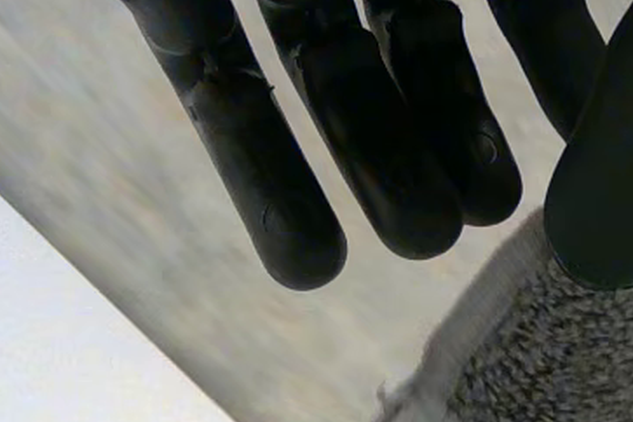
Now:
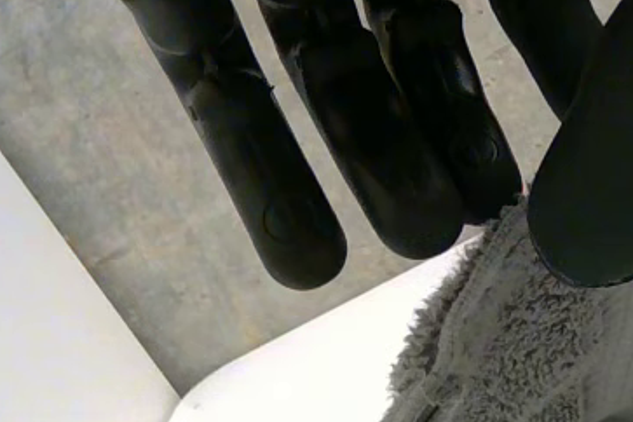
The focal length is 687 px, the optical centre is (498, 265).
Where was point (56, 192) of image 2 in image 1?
[213, 376]
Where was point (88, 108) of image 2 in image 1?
[225, 301]
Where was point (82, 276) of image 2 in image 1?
out of view
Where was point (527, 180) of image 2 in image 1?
hidden
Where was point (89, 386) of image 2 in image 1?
out of view
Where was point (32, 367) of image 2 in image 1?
out of view
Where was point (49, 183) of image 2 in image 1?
[206, 370]
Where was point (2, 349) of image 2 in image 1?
out of view
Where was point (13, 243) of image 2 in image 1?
out of view
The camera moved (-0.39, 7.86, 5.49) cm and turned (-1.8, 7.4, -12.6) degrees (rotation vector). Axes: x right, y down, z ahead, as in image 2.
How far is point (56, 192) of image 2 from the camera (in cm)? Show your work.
Match in image 1: (213, 376)
Lens distortion: small
Without the rotation = (213, 376) rotated by (1.8, -7.4, 12.6) degrees = (88, 282)
Shift in y = 282 − 192 = 90 px
Pixels from centre = 282 − 265 = 17 px
Depth = (focal length × move down − pixels from centre × move ahead) ÷ shift = (687 × 7.86 − 17 × 5.49) ÷ 90 = (5399.82 − 93.33) ÷ 90 = 5306.49 ÷ 90 = 59.0 cm
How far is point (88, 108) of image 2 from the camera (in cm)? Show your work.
Match in image 1: (225, 301)
Lens distortion: small
Without the rotation = (225, 301) rotated by (1.8, -7.4, 12.6) degrees = (118, 207)
Shift in y = 207 − 108 = 99 px
Pixels from centre = 207 − 265 = -58 px
Depth = (focal length × move down − pixels from centre × move ahead) ÷ shift = (687 × 7.86 − (-58) × 5.49) ÷ 99 = (5399.82 − (-318.42)) ÷ 99 = 5718.24 ÷ 99 = 57.8 cm
